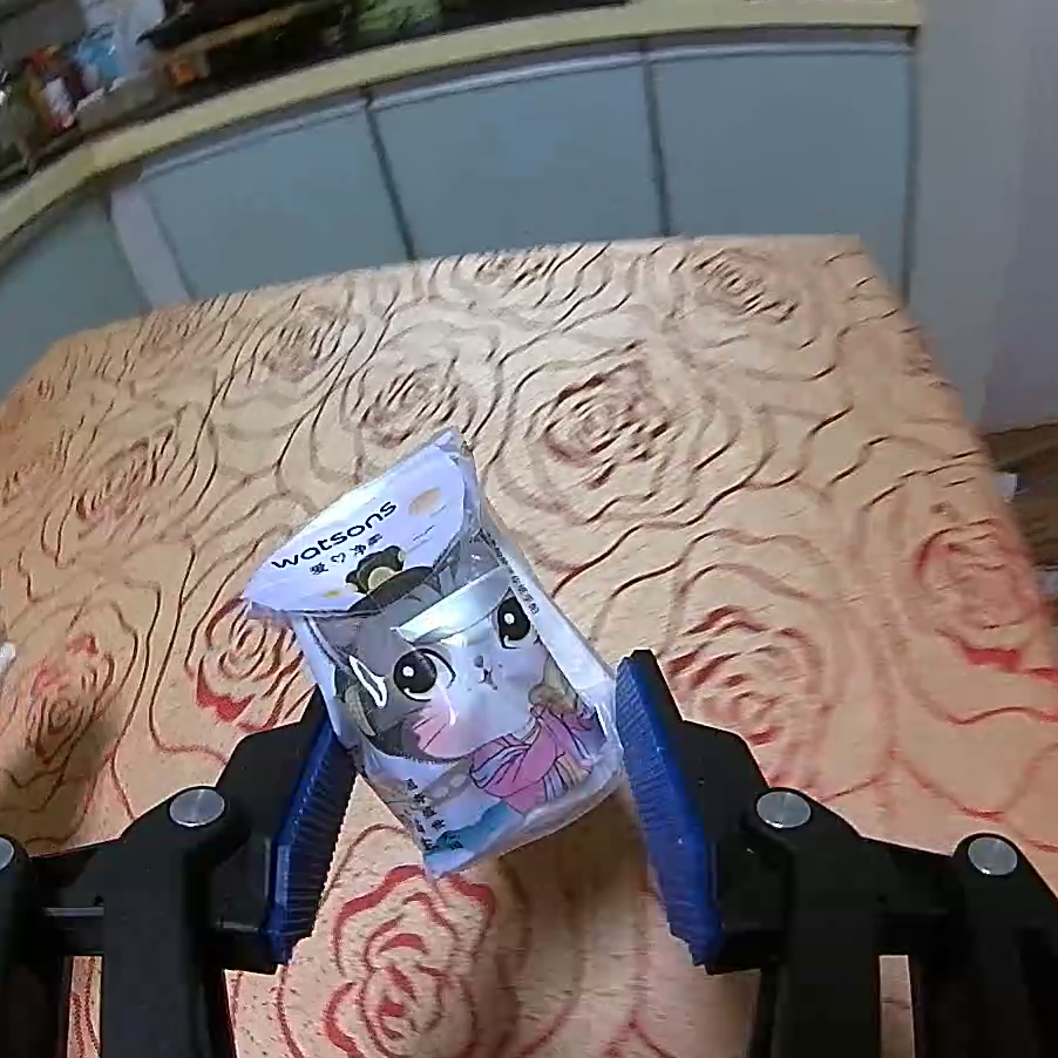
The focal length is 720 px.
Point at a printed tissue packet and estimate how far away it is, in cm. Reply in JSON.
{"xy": [452, 666], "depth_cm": 10.6}
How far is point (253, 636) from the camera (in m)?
0.262
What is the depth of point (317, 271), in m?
1.007
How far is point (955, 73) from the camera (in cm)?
63.9
